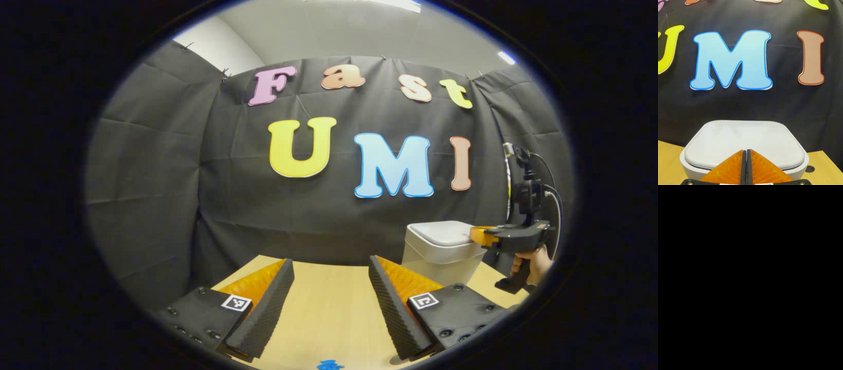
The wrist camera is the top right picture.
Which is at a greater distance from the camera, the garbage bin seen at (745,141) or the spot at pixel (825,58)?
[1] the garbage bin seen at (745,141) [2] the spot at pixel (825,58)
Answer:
[2]
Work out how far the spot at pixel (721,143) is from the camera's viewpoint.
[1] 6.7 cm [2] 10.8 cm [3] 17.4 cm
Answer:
[3]
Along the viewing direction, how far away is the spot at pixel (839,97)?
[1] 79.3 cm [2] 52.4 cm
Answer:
[2]
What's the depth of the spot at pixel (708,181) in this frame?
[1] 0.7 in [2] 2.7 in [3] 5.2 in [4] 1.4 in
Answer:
[2]
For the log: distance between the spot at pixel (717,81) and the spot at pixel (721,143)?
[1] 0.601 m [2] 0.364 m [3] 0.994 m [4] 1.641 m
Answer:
[2]
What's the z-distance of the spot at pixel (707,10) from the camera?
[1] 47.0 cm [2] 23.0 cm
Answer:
[1]
